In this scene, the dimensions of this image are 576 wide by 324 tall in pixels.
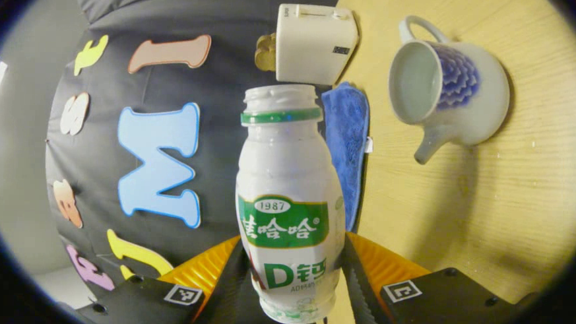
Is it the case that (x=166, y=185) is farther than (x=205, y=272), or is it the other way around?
(x=166, y=185)

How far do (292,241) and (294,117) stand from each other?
6.5 cm

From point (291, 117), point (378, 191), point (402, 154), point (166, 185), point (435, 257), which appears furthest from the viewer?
point (166, 185)

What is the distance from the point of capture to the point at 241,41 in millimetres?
562

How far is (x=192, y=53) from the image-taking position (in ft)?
1.848

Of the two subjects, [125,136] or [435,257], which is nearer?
[435,257]

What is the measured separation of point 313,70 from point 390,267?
1.610ft

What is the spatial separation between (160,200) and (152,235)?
15.4 cm

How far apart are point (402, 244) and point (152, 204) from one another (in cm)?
65.0

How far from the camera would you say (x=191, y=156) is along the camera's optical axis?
1.804 ft

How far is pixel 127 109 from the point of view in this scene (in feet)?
1.822

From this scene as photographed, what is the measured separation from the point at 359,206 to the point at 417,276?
1.014 ft

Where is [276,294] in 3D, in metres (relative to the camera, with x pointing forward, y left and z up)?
(0.103, 0.007, -0.091)

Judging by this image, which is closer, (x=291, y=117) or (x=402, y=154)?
(x=291, y=117)

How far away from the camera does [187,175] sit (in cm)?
54.5

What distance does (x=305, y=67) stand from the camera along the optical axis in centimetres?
45.4

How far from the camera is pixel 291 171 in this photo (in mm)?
91

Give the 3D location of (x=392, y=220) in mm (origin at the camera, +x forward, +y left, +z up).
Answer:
(267, -148, -99)

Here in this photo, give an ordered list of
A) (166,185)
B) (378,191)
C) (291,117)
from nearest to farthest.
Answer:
(291,117) → (378,191) → (166,185)

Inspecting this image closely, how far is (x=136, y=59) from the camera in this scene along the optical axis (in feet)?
1.862

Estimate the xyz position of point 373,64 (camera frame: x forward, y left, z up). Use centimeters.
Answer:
(32.1, -15.6, 19.8)

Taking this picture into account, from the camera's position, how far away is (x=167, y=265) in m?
0.542

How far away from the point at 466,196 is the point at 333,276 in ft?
0.455
